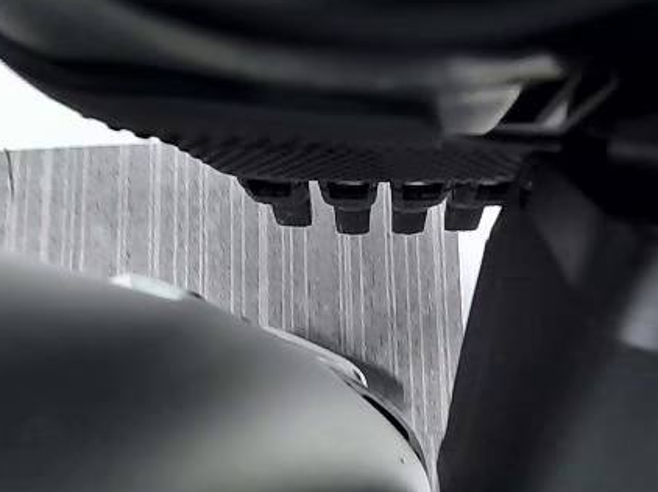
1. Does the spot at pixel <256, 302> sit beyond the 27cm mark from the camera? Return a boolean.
True
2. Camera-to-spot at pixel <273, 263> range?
69.6cm.
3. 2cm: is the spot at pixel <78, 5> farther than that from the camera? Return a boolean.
True
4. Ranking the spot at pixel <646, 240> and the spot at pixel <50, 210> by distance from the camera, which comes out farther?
The spot at pixel <50, 210>, I'd say.
